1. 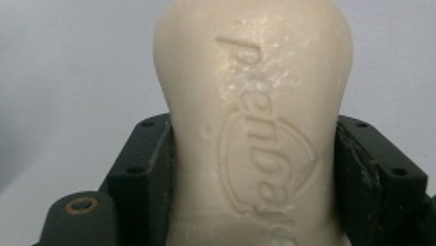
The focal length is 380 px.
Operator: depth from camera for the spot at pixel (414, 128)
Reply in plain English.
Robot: 7.3 inches or so.
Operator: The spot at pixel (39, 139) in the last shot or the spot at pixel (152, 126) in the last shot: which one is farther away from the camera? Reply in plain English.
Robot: Looks like the spot at pixel (39, 139) in the last shot.
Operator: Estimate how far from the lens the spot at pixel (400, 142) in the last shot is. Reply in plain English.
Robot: I'd say 7.3 inches.
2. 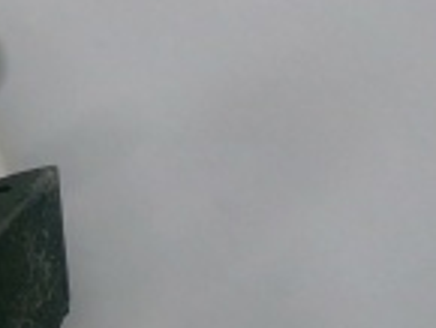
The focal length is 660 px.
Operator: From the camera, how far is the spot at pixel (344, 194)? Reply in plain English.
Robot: Its depth is about 7.9 inches.
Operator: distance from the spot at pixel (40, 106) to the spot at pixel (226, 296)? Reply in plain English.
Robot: They're about 3.2 inches apart.
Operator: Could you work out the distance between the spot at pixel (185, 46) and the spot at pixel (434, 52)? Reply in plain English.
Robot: About 3.3 inches, straight-line.
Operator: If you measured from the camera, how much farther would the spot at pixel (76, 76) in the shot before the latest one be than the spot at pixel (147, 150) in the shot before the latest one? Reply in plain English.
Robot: It's 3.9 inches farther away.
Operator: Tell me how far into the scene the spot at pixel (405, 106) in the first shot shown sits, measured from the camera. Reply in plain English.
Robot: Its depth is about 7.4 inches.
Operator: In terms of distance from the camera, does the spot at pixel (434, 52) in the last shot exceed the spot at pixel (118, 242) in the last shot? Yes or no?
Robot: Yes.
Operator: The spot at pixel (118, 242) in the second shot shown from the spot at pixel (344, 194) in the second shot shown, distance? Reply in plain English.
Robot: Around 2.7 inches, point to point.
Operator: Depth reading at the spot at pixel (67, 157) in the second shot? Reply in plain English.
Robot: Around 7.8 inches.
